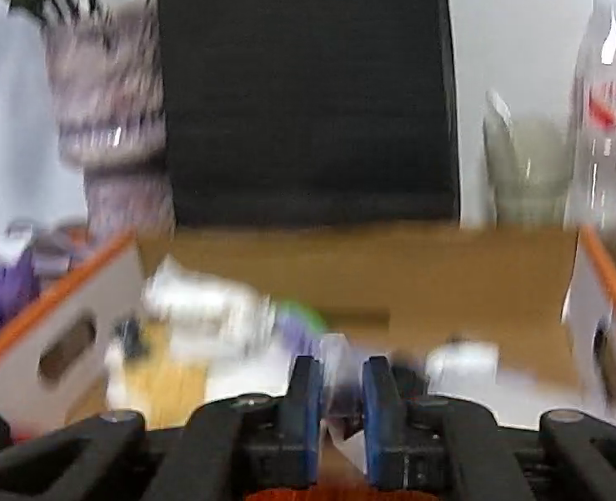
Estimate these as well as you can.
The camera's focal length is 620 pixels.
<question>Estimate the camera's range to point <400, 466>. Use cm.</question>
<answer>8.7</answer>
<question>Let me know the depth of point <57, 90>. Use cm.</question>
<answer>55.5</answer>
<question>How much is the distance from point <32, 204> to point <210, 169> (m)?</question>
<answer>0.382</answer>
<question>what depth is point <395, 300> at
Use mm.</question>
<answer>421</answer>
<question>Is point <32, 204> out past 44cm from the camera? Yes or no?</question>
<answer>Yes.</answer>
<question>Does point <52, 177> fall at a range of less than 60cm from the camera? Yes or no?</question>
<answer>No.</answer>
